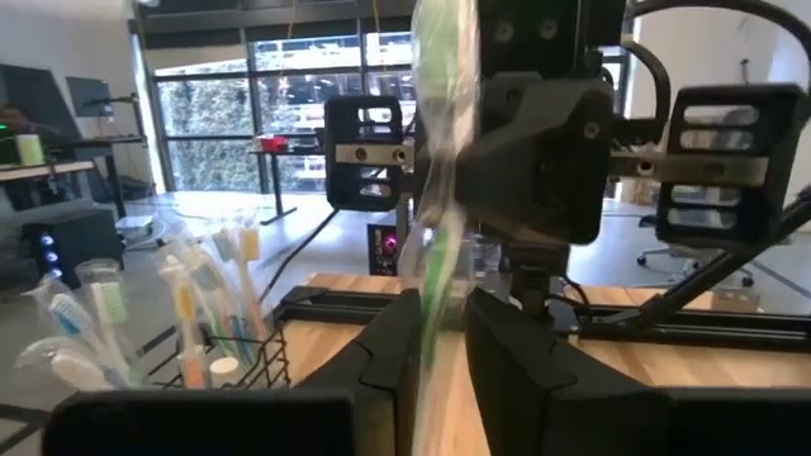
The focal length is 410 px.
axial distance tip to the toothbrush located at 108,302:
0.15 m
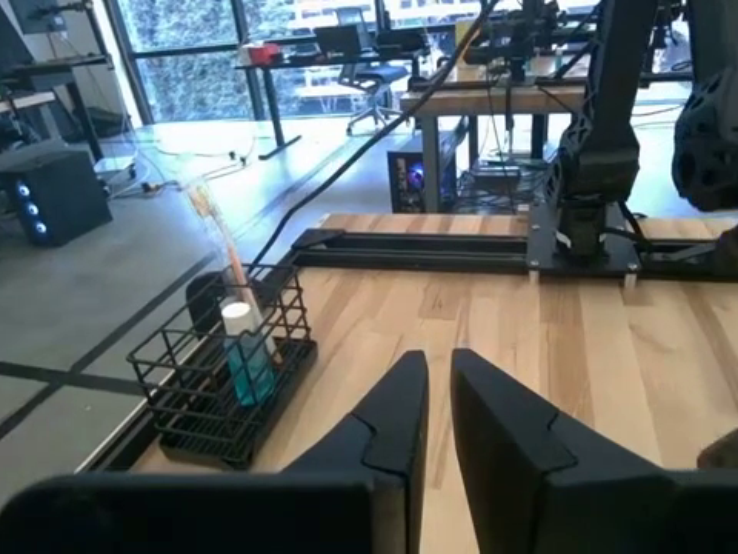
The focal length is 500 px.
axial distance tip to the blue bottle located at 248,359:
0.25 m
